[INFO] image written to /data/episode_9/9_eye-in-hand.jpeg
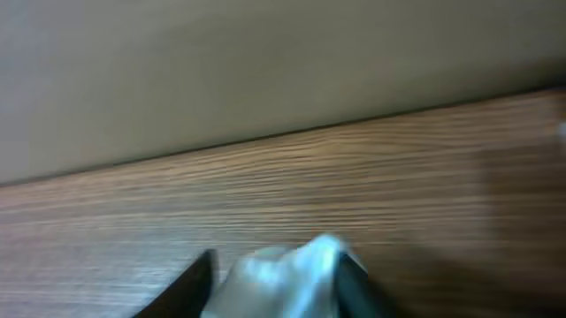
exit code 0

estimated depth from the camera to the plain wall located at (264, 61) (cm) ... 11.1
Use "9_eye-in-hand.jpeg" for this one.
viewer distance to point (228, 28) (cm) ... 9.7
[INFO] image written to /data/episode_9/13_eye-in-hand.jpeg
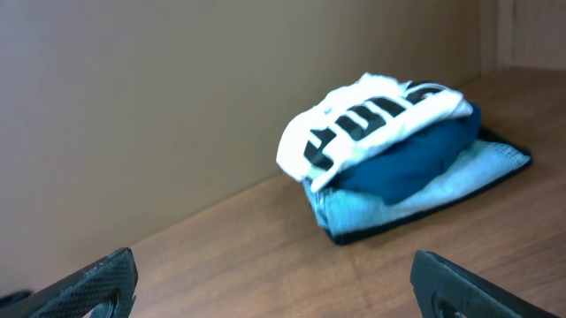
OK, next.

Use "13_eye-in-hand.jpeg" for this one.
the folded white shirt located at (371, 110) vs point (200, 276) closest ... folded white shirt located at (371, 110)
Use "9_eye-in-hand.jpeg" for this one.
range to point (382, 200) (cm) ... 13.2
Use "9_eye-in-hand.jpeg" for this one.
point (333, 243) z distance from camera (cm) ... 13.0
